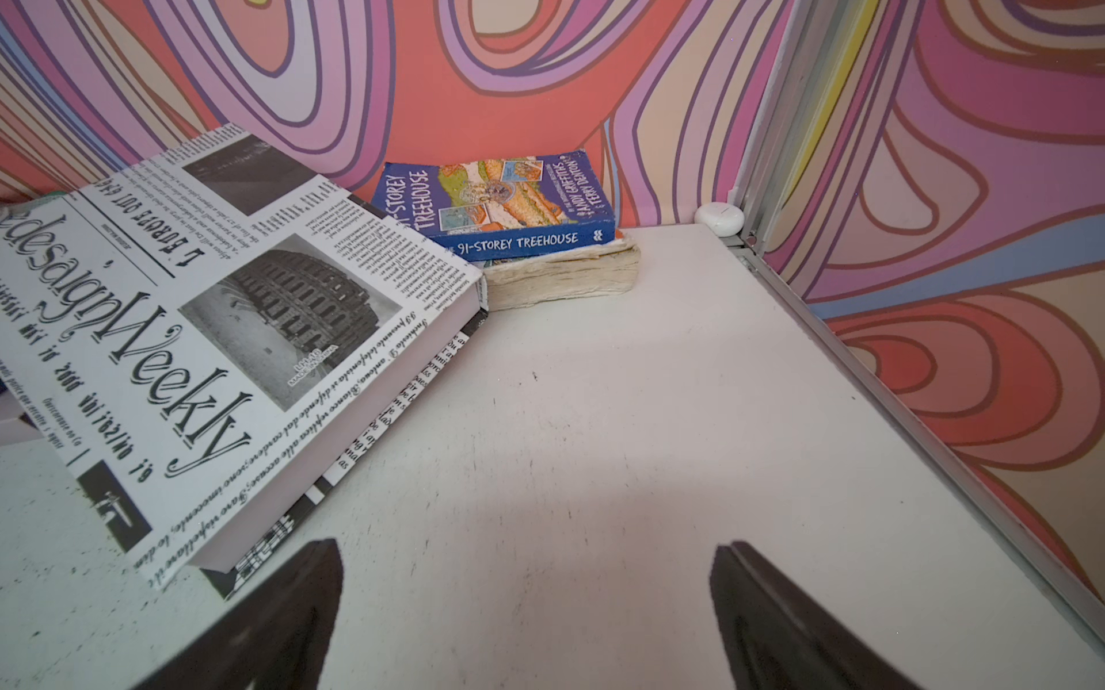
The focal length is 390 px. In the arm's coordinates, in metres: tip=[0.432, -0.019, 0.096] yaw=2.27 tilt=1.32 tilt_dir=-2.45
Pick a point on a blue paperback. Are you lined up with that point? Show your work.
Blue paperback: at (509, 210)
Where the gripper would land if lowered vertically: (533, 661)
Offset right in the image ≈ -0.022 m
Offset up in the image ≈ 0.272 m
Image right, in the arm's axes = (cos(yaw), sin(yaw)) = (cos(2.27), sin(2.27)) = (-0.644, 0.765)
Image up, in the arm's axes = (-sin(yaw), cos(yaw)) = (-0.765, -0.644)
Move = offset right * image right + offset up * image up = -0.022 * (-0.644, 0.765) + 0.272 * (-0.765, -0.644) = (-0.194, -0.192) m
New position = tip + move = (0.432, -0.019) + (-0.194, -0.192) = (0.238, -0.211) m
Distance to move = sqrt((-0.194)^2 + (-0.192)^2) = 0.273 m
Lined up (within 0.02 m)? 0.273 >= 0.02, so no
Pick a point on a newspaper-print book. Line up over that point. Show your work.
Newspaper-print book: at (239, 335)
Where the gripper would land if lowered vertically: (533, 661)
Offset right in the image ≈ -0.149 m
Offset up in the image ≈ 0.111 m
Image right, in the arm's axes = (cos(yaw), sin(yaw)) = (cos(2.27), sin(2.27)) = (-0.644, 0.765)
Image up, in the arm's axes = (-sin(yaw), cos(yaw)) = (-0.765, -0.644)
Move = offset right * image right + offset up * image up = -0.149 * (-0.644, 0.765) + 0.111 * (-0.765, -0.644) = (0.011, -0.185) m
New position = tip + move = (0.432, -0.019) + (0.011, -0.185) = (0.443, -0.204) m
Distance to move = sqrt(0.011^2 + (-0.185)^2) = 0.185 m
Lined up before moving (within 0.02 m)? 0.185 >= 0.02, so no
